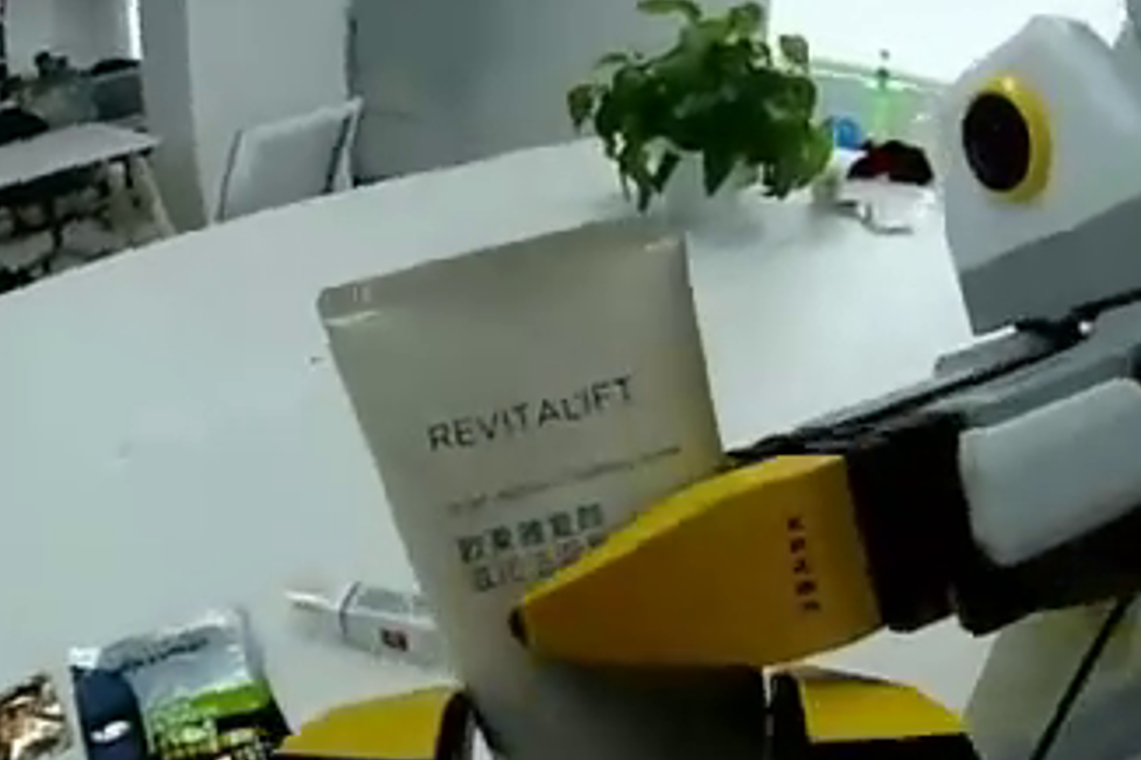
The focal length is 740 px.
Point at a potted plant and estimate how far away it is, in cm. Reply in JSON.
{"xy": [705, 99], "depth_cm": 96.1}
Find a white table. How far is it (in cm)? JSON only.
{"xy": [57, 450], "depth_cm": 51.7}
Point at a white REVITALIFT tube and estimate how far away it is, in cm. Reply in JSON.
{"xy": [565, 544], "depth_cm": 9.7}
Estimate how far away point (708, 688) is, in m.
0.104
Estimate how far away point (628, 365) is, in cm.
9.9
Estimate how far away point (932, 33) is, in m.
2.113
